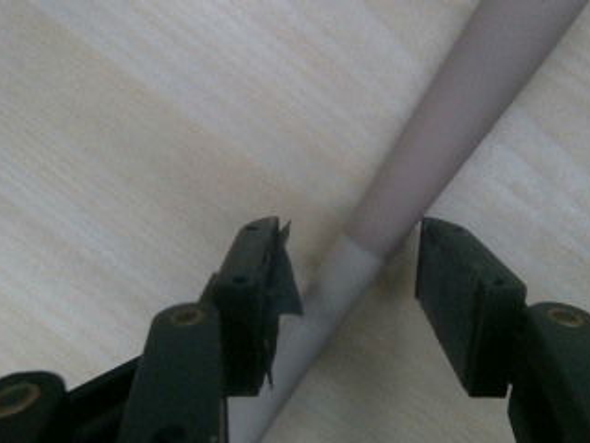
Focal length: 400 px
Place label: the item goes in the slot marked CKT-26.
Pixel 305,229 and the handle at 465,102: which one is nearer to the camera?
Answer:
The handle at 465,102, by the look of it.
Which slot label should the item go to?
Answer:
CKT-26
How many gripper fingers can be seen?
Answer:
Two
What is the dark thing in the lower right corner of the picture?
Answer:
A black gripper finger
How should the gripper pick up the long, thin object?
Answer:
Close the fingers gently on either side of it, lined up across its narrow width.
